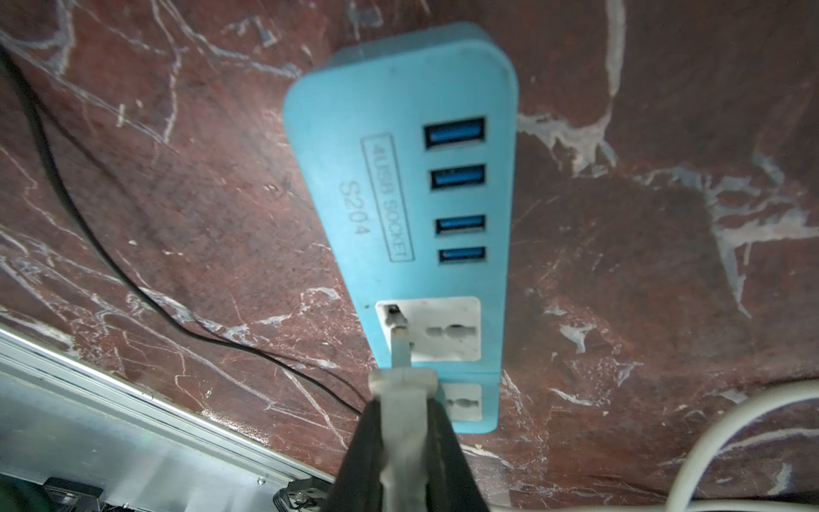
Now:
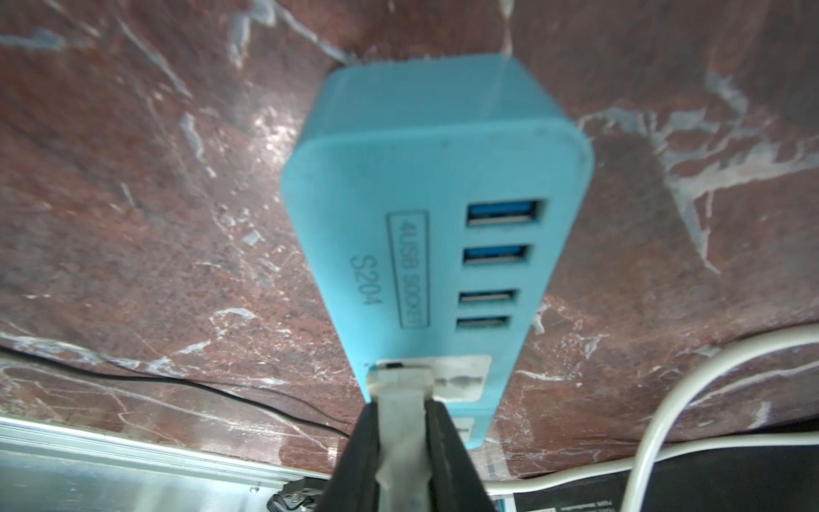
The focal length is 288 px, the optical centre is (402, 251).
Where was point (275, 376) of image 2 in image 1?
[331, 359]
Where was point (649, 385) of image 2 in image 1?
[672, 425]
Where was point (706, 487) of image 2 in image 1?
out of view
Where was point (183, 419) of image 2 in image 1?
[229, 391]
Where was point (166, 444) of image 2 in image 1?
[200, 416]
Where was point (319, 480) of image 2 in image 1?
[324, 482]
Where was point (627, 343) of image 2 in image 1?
[658, 375]
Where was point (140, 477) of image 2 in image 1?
[160, 447]
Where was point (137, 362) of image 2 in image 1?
[219, 326]
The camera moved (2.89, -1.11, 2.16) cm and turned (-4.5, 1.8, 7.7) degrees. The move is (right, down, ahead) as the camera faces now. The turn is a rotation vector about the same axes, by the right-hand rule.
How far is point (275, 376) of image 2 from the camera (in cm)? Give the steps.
Match in image 1: (331, 359)
Lens distortion: small
With the camera's turn undone = (331, 359) rotated by (4.5, -1.8, -7.7) degrees = (337, 344)
Disparity in x = 337 - 275 = 62 px
Pixels from centre = 337 - 402 = -65 px
Depth = (focal length × move right - pixels from centre × move ahead) / disparity = (288 × 2.89 - (-65) × 2.16) / 62 = (832.32 - (-140.4)) / 62 = 972.72 / 62 = 15.7 cm
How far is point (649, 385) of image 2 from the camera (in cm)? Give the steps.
Match in image 1: (672, 425)
Lens distortion: small, but non-square pixels can throw off triangulation
Depth ≈ 17.7 cm
